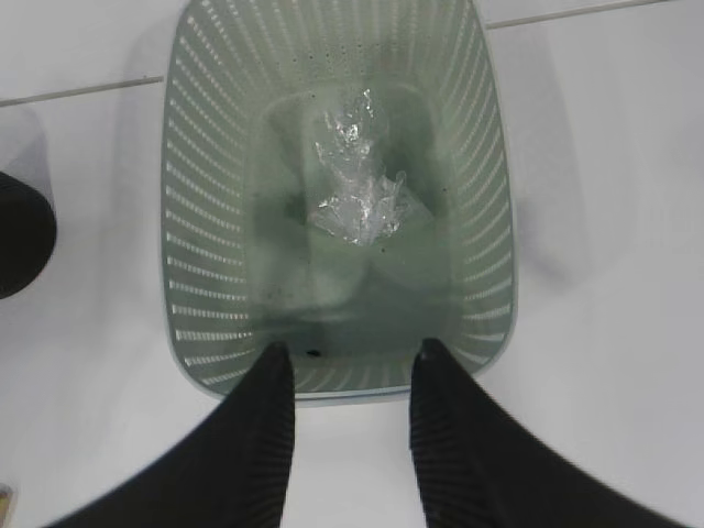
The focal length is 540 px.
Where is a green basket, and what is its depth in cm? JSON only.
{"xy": [193, 276], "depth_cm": 26.1}
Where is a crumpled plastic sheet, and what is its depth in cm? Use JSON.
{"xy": [358, 198], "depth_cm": 29.0}
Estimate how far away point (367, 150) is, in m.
0.290
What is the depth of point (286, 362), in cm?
10.7
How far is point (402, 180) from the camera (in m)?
0.295
